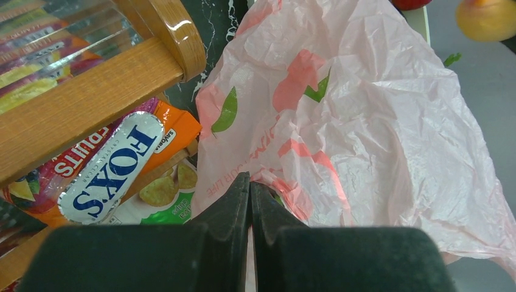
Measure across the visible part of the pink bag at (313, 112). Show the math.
Actual span ~ 23.9 cm
Edges: (201, 90), (486, 146)
Span in pixels = sqrt((486 - 201)**2 + (146 - 90)**2) = 290 px
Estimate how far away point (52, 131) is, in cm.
9.3
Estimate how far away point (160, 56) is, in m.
0.109
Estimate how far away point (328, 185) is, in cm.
16.4
